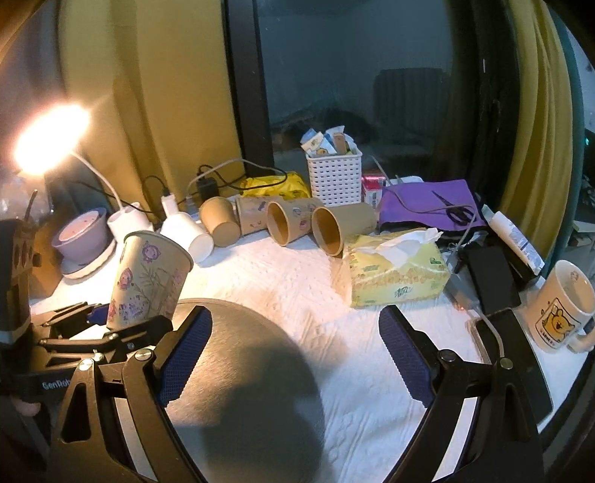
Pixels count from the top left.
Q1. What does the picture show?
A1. A gripper reaches over a cluttered white-covered table by a window, with paper cups, tissues, a lit lamp and a mug.

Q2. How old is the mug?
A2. Can't tell from the photo.

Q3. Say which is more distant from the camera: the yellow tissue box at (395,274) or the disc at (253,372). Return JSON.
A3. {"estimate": "yellow tissue box"}

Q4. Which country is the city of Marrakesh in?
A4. Morocco

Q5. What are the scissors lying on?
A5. Something purple.

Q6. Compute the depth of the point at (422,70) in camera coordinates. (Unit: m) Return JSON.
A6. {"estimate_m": 0.552}

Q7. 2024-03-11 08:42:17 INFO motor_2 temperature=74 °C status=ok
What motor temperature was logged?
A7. 74 °C

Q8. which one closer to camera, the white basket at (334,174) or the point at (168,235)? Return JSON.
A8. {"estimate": "point at (168,235)"}

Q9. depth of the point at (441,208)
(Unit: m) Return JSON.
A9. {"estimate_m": 0.353}

